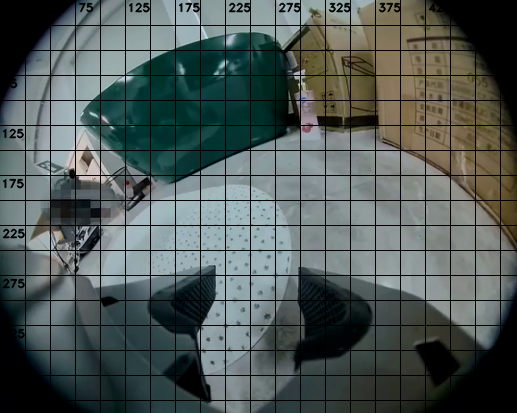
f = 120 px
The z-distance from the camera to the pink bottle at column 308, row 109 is 33 cm.
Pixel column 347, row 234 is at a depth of 12 cm.
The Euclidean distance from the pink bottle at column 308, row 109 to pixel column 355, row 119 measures 25 cm.
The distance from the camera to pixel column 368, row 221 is 12 cm.
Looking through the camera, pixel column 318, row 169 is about 24 cm away.
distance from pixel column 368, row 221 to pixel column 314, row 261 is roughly 9 cm
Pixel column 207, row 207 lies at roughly 25 cm from the camera.
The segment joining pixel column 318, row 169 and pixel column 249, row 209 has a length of 17 cm.
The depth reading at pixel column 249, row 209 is 20 cm.
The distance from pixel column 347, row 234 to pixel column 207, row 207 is 25 cm.
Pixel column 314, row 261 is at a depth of 11 cm.
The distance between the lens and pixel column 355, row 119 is 37 cm.
